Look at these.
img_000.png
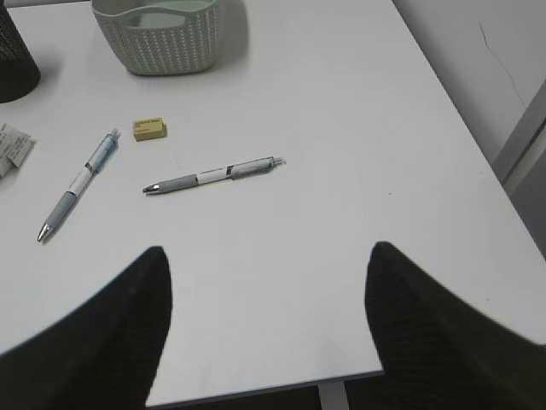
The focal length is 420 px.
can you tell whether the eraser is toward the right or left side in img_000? left
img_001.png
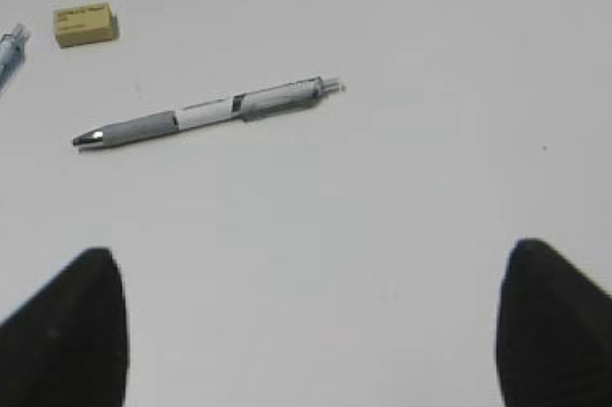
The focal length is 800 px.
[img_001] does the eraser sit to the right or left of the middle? left
